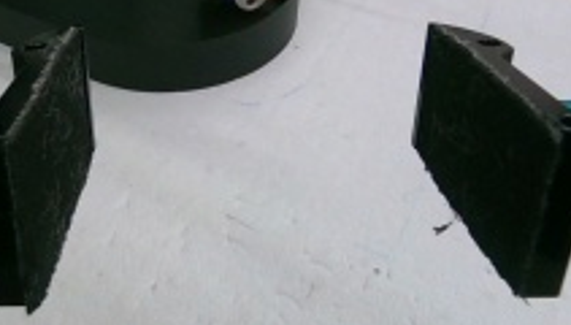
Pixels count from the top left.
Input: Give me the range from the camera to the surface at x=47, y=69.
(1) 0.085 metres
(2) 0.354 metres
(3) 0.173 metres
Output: 1
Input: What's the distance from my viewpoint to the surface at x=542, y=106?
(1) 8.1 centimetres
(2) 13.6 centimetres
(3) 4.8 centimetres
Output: 1
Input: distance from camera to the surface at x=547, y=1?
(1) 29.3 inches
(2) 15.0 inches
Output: 2
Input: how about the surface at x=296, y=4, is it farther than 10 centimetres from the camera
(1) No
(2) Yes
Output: 2
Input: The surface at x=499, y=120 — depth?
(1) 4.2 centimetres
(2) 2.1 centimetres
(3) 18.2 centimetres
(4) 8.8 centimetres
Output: 4
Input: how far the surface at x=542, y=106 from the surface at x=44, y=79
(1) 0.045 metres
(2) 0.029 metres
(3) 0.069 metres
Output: 3
